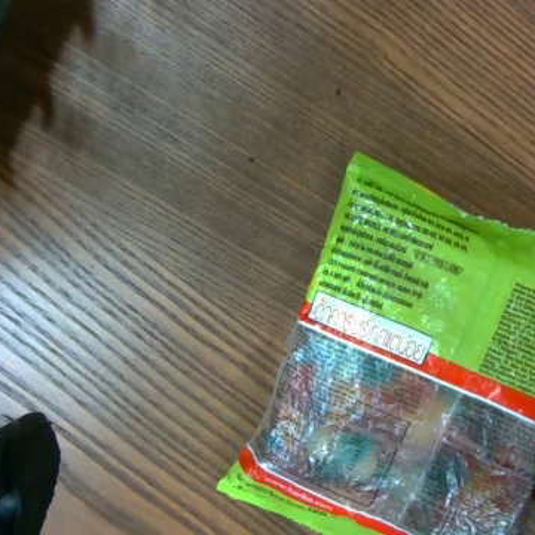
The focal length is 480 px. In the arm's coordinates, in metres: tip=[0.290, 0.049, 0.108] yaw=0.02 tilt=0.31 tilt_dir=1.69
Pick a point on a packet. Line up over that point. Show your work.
Packet: at (474, 324)
Spot straight below the gripper: (306, 314)
Gap right in the picture ≈ 0.066 m
Gap up in the picture ≈ 0.000 m
Picture right, in the arm's axes = (cos(yaw), sin(yaw)) = (cos(0.02), sin(0.02)) = (1.000, 0.020)
Picture up, in the arm's axes = (-sin(yaw), cos(yaw)) = (-0.020, 1.000)
Move = gap right * picture right + gap up * picture up = 0.066 * (1.000, 0.020) + 0.000 * (-0.020, 1.000) = (0.066, 0.001) m
Target = tip + move = (0.290, 0.049) + (0.066, 0.001) = (0.356, 0.050) m
Distance to move = sqrt(0.066^2 + 0.001^2) = 0.066 m
Lined up to begin with (within 0.02 m)? 0.066 >= 0.02, so no
